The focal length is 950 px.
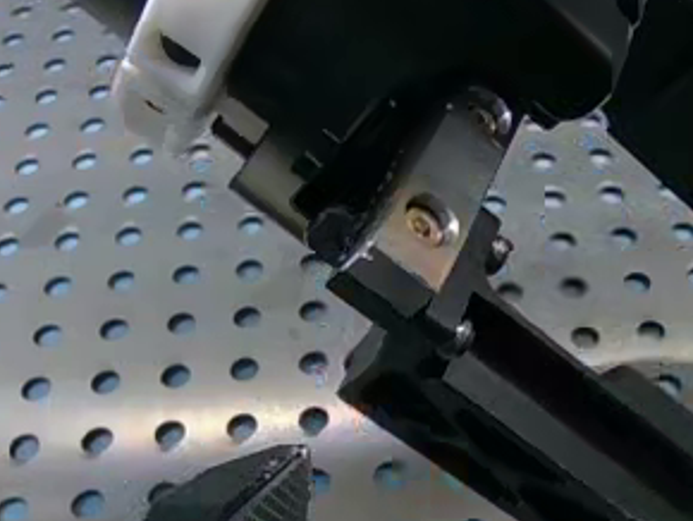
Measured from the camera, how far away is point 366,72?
125 millimetres

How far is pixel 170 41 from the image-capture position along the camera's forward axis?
114mm

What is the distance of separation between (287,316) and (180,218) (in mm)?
46

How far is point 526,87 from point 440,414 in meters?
0.046

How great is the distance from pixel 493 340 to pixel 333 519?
0.248 feet

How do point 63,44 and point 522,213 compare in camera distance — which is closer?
point 522,213

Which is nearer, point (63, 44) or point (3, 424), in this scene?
point (3, 424)

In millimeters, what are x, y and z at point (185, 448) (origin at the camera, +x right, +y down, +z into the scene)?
(-34, 40, 201)

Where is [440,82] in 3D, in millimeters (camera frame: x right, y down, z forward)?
(13, -23, 127)

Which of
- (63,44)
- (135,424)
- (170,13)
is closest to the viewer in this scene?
(170,13)

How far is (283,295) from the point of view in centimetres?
22.9

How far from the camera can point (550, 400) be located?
0.411ft

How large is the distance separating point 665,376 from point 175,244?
0.124m

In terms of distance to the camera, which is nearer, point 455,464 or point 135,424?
point 455,464

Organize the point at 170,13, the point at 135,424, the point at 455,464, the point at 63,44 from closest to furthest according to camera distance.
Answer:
the point at 170,13, the point at 455,464, the point at 135,424, the point at 63,44

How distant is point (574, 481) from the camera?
122 mm

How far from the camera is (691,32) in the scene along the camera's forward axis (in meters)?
0.173

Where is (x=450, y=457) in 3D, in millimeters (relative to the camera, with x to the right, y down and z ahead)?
(15, 28, 130)

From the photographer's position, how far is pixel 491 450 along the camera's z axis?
125 millimetres

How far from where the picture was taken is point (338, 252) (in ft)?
0.433

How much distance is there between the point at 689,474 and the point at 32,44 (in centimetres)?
25.6

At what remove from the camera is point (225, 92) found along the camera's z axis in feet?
0.413
